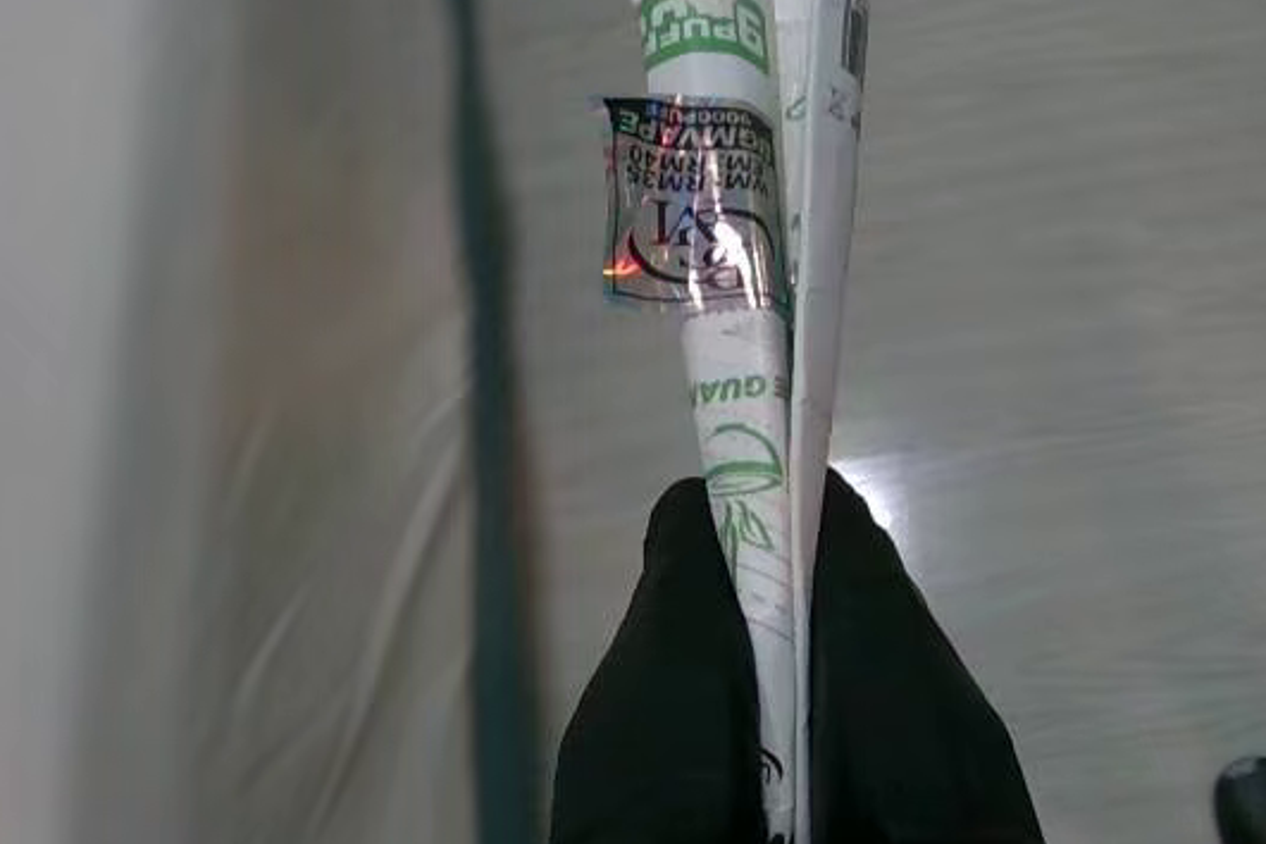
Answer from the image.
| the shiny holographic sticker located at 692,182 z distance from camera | 92 millimetres. |
